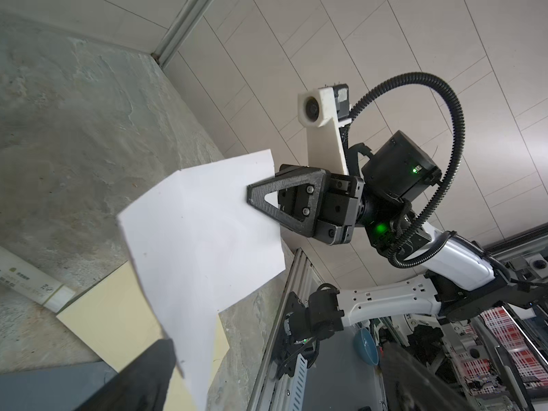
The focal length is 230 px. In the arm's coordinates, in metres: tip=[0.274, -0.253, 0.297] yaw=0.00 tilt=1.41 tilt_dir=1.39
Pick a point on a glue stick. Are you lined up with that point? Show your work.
Glue stick: at (14, 274)
Going straight down, the gripper lands: below the picture
Offset right in the picture ≈ -0.108 m
Offset up in the picture ≈ 0.111 m
Picture right, in the arm's axes = (cos(yaw), sin(yaw)) = (cos(0.00), sin(0.00)) = (1.000, 0.000)
Picture up, in the arm's axes = (-sin(yaw), cos(yaw)) = (0.000, 1.000)
Move = offset right × picture right + offset up × picture up = -0.108 × (1.000, 0.000) + 0.111 × (0.000, 1.000) = (-0.108, 0.111) m
Target = tip + move = (0.274, -0.253) + (-0.108, 0.111) = (0.166, -0.142) m
Length of the move = √((-0.108)² + 0.111²) = 0.155 m
Lined up (within 0.02 m)? 0.155 ≥ 0.02, so no
